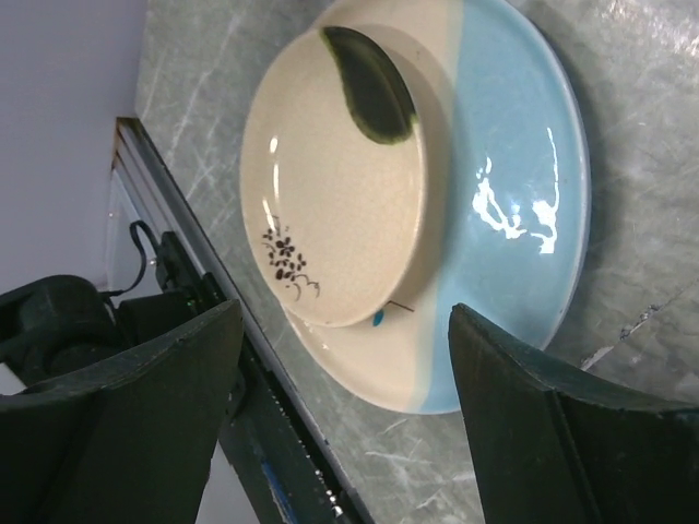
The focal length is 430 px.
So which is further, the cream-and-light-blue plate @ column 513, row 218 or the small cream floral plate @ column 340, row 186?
The small cream floral plate.
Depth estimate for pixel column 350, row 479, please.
27.8 cm.
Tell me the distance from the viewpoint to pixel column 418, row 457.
23.1 cm.
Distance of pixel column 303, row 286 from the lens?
25.8 cm.
